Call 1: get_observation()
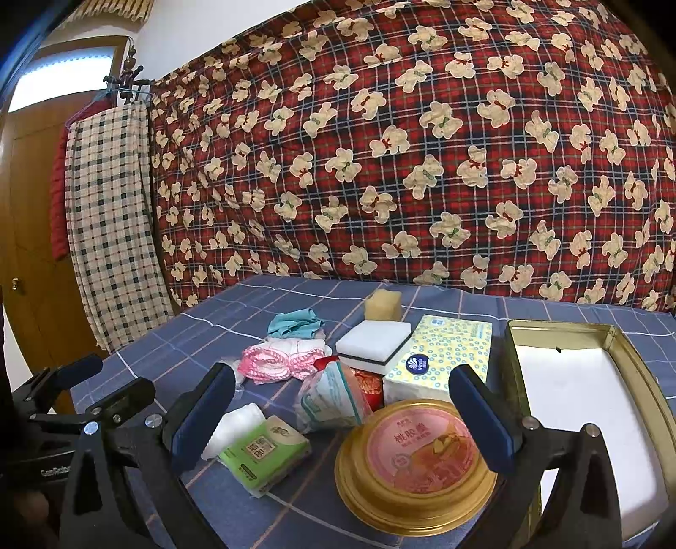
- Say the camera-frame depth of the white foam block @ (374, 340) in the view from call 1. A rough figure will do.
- 237 millimetres
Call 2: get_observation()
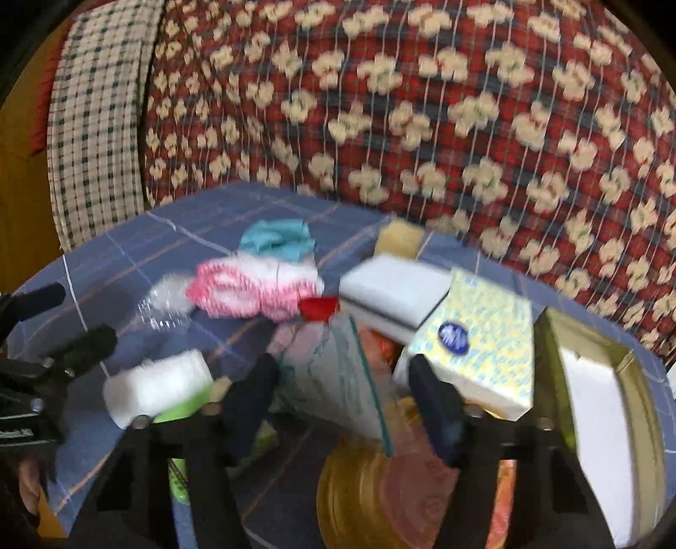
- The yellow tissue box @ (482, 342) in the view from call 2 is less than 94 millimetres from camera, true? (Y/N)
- N
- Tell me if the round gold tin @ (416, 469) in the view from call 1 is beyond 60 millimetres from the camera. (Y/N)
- Y
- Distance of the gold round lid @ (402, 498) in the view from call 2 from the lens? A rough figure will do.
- 75 millimetres
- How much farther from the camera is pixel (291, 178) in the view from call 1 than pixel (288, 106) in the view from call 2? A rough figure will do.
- 130 millimetres
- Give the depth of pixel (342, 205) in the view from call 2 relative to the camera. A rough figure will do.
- 464 millimetres
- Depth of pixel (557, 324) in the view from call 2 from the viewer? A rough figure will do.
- 180 millimetres
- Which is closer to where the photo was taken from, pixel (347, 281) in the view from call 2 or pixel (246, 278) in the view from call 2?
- Pixel (347, 281) in the view from call 2
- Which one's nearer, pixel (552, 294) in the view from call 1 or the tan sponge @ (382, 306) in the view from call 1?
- The tan sponge @ (382, 306) in the view from call 1
